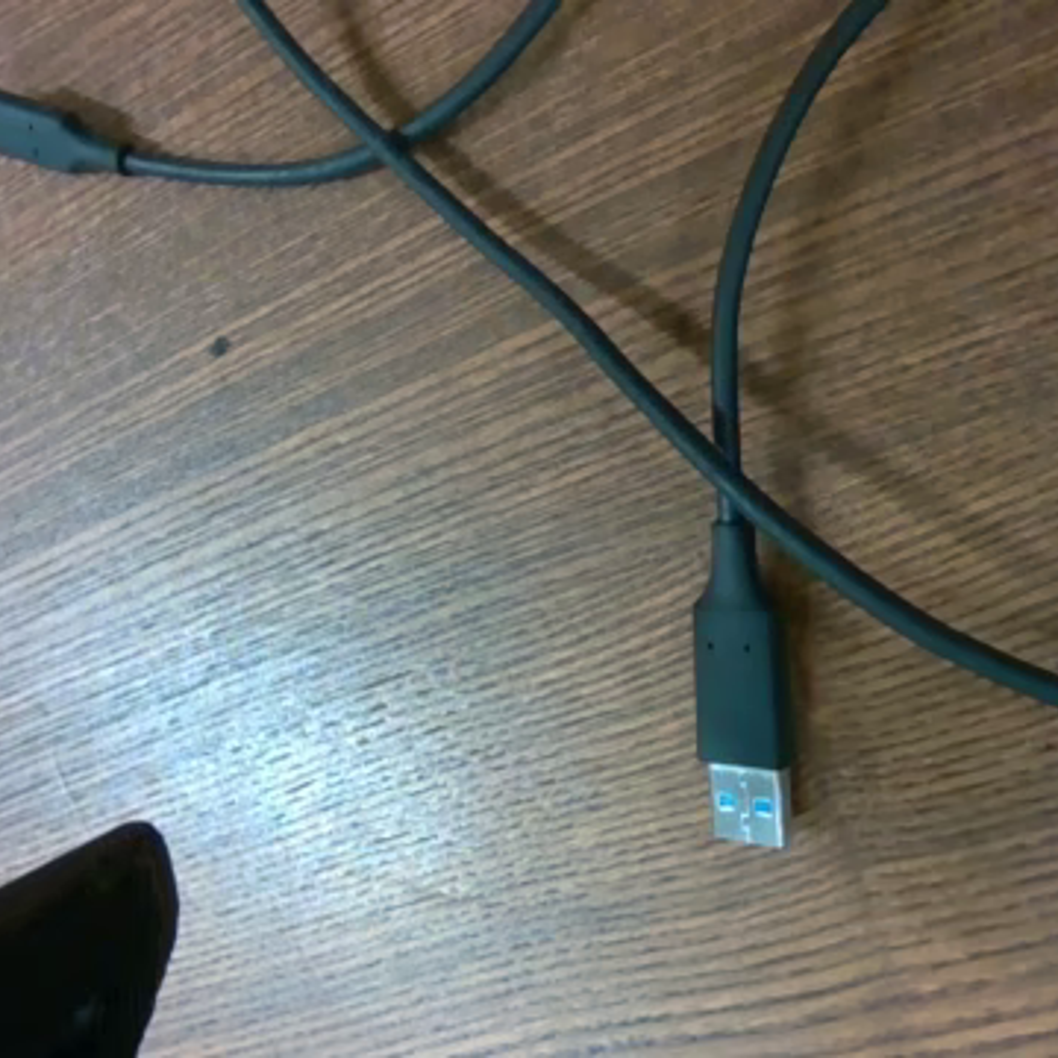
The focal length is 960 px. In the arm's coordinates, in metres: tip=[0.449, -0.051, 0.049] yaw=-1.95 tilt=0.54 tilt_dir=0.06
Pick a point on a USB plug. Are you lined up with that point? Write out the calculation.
USB plug: pixel (745, 718)
Going straight down, the gripper lands at: (724, 774)
Offset right in the picture ≈ 0.003 m
Offset up in the picture ≈ 0.009 m
Picture right, in the arm's axes = (cos(yaw), sin(yaw)) = (cos(-1.95), sin(-1.95)) = (-0.370, -0.929)
Picture up, in the arm's axes = (-sin(yaw), cos(yaw)) = (0.929, -0.370)
Move = offset right * picture right + offset up * picture up = 0.003 * (-0.370, -0.929) + 0.009 * (0.929, -0.370) = (0.007, -0.006) m
New position = tip + move = (0.449, -0.051) + (0.007, -0.006) = (0.456, -0.057) m
Length of the move = sqrt(0.007^2 + (-0.006)^2) = 0.009 m
Lined up (within 0.02 m)? 0.009 < 0.02, so yes
